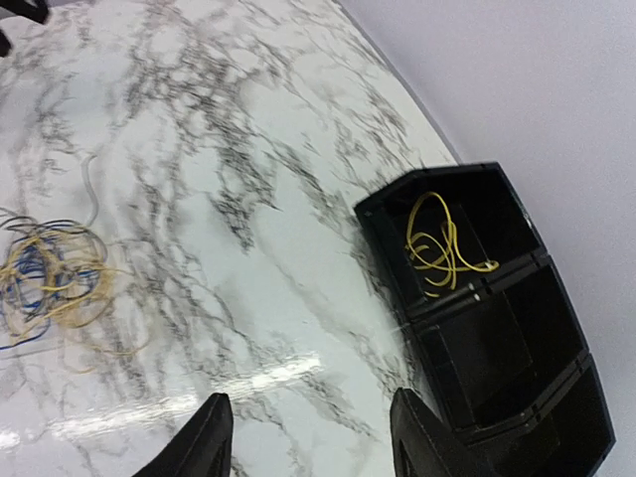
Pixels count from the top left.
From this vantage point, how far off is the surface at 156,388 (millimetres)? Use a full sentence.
Measured from the camera, the surface at 156,388 is 226mm away.
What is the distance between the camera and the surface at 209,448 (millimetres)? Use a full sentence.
The camera sees the surface at 209,448 at a depth of 74mm.
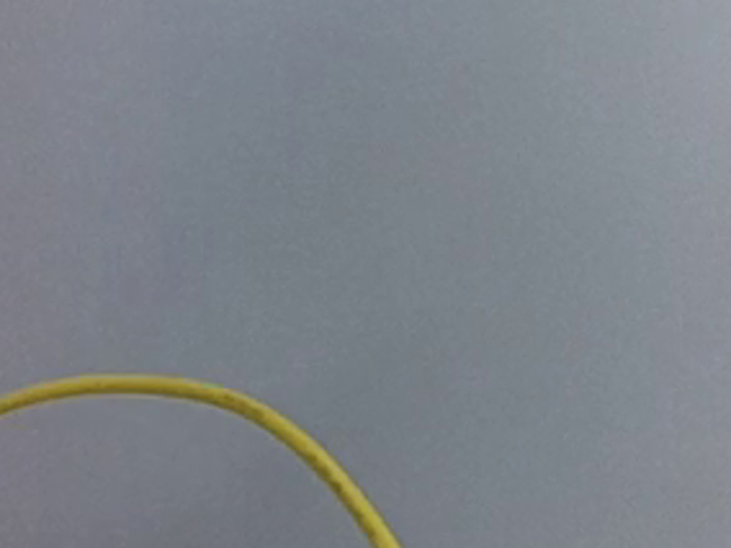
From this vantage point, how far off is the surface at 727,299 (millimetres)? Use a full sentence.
Measured from the camera, the surface at 727,299 is 210mm away.
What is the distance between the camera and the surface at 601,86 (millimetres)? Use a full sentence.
The camera sees the surface at 601,86 at a depth of 212mm.
